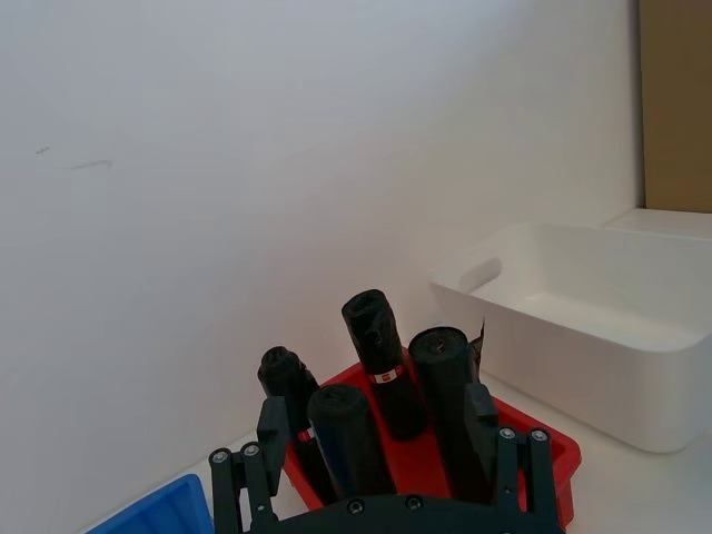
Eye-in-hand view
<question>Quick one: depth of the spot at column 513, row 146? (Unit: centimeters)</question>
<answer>~66.6 cm.</answer>
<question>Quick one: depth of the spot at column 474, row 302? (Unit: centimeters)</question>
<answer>~45.9 cm.</answer>
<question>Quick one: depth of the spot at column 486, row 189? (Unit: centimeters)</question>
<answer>~65.6 cm.</answer>
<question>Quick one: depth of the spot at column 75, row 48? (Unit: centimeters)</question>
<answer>~38.7 cm.</answer>
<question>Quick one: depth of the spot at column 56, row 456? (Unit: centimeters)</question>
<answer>~43.4 cm.</answer>
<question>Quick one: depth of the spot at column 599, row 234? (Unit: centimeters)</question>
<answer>~52.2 cm.</answer>
